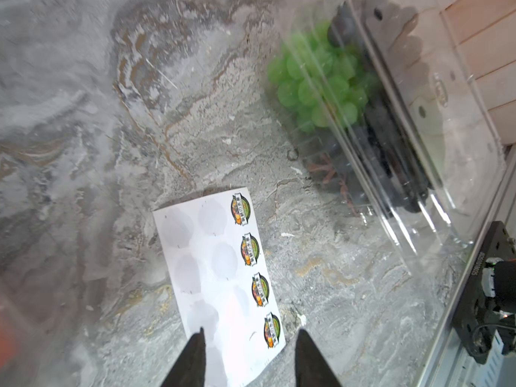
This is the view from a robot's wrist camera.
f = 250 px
the sticker sheet at pixel <207, 228> ahead of fingertips along the gripper's pointing direction ... 8.6 centimetres
